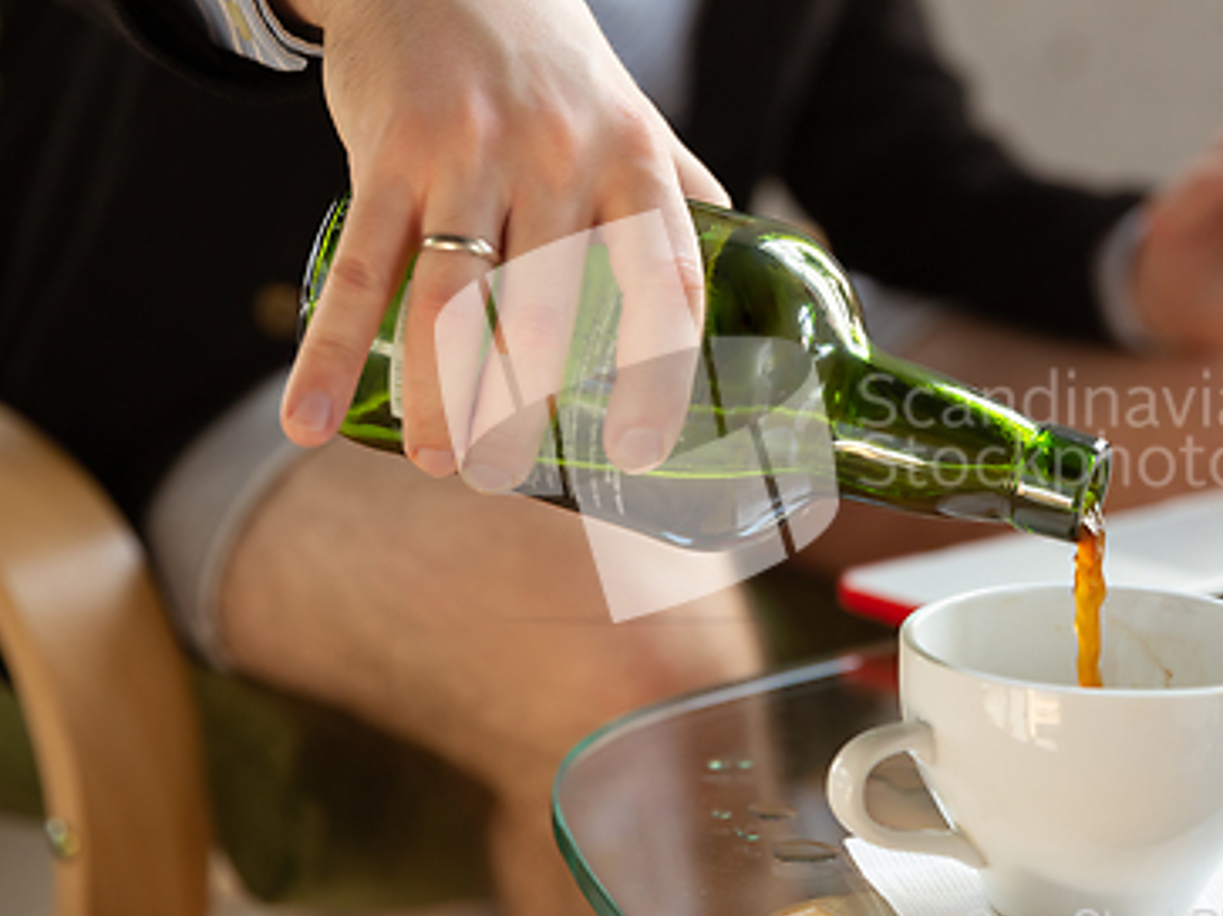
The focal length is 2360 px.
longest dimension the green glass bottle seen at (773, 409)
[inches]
9.0 inches
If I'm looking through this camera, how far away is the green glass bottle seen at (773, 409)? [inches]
25.9 inches
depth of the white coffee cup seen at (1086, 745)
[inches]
22.5 inches
